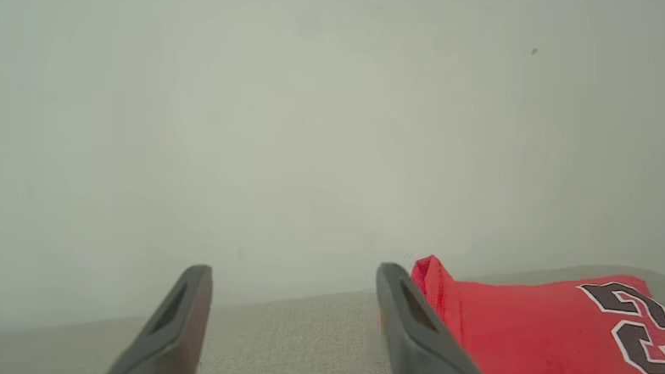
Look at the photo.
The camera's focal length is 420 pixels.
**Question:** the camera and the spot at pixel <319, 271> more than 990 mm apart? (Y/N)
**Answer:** N

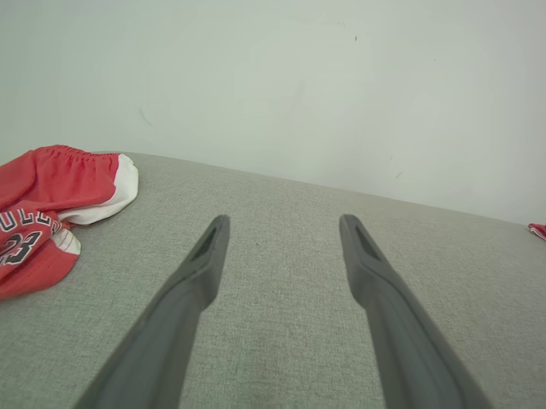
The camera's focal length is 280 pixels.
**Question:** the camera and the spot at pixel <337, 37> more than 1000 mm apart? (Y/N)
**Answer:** N

